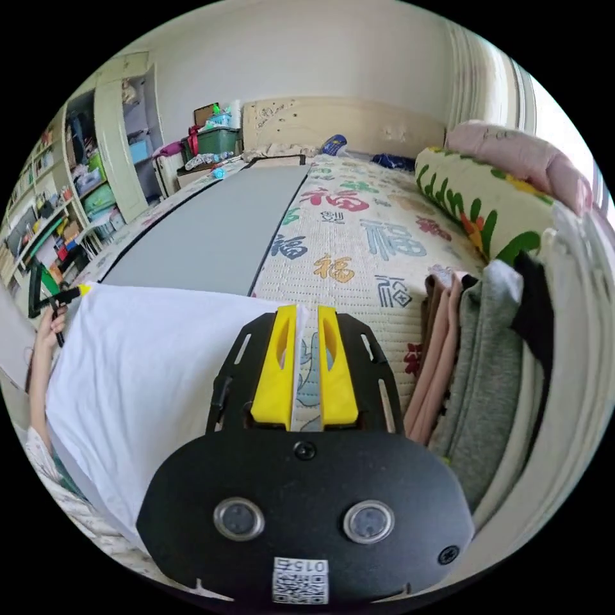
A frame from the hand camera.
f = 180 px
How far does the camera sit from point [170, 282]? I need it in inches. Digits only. 10.8
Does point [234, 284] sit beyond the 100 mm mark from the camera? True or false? True.
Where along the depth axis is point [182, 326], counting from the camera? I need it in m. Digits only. 0.225
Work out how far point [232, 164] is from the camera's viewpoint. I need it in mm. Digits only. 1171
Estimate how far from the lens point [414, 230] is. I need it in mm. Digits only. 428
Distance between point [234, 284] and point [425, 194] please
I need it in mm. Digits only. 997
